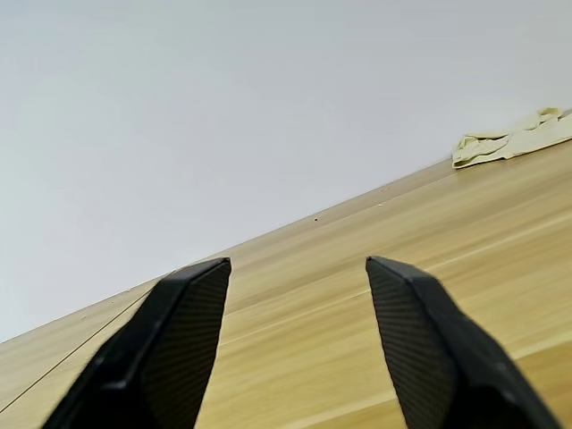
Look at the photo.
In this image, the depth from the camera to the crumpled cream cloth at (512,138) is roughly 514 millimeters.
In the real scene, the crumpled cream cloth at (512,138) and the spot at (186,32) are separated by 643 millimeters, point to point.
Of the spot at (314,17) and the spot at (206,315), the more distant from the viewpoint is the spot at (314,17).
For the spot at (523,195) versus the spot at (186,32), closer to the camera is the spot at (523,195).
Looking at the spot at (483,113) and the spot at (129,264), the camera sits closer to the spot at (483,113).
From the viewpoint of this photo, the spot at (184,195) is 586 millimeters away.
